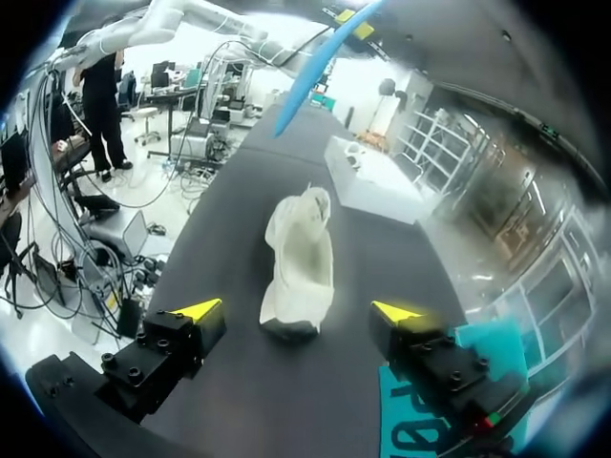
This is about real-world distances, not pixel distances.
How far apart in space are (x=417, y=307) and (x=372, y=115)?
514.5 cm

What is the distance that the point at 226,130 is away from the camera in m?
2.202

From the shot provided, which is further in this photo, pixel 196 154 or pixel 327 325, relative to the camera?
pixel 196 154

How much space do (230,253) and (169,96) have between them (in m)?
2.042

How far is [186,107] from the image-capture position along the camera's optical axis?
3.312 metres

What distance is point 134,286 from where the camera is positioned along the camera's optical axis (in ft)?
2.420

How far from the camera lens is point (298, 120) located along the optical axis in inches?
49.35

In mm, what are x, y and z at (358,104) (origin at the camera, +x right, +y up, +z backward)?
(1454, 3083, -4041)

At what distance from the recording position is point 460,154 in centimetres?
276.7

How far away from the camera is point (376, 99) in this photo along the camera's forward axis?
387.2 centimetres

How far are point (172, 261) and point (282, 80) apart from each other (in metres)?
4.628

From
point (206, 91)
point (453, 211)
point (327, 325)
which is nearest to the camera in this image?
point (327, 325)

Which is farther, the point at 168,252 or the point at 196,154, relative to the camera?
the point at 196,154

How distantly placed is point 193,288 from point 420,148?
4.944m

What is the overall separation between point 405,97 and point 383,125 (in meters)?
1.008

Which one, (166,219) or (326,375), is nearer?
(326,375)

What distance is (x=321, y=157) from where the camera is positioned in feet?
2.621

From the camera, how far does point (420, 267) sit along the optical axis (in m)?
0.467

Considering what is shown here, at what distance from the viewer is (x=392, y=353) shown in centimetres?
7.0

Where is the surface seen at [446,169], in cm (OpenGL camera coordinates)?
(288.0, 121.1, -301.8)

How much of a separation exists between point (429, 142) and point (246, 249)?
4609mm

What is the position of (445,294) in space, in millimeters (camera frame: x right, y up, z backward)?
(398, -171, -420)

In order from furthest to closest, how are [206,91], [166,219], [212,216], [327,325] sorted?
1. [206,91]
2. [166,219]
3. [212,216]
4. [327,325]
